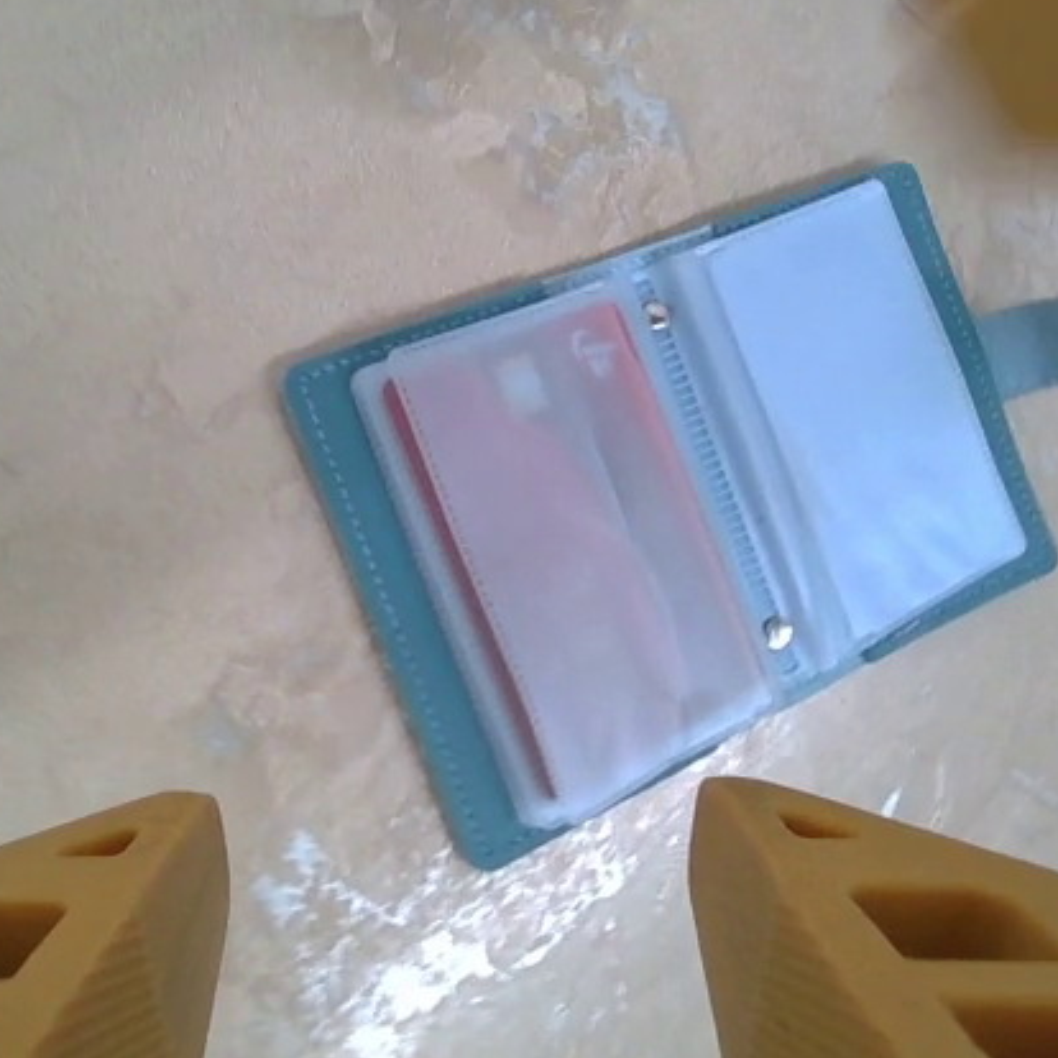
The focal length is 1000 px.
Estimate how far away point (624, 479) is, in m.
0.21
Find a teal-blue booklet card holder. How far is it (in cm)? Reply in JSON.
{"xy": [665, 484], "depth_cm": 20.8}
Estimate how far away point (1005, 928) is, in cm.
6.9
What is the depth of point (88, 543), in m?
0.18
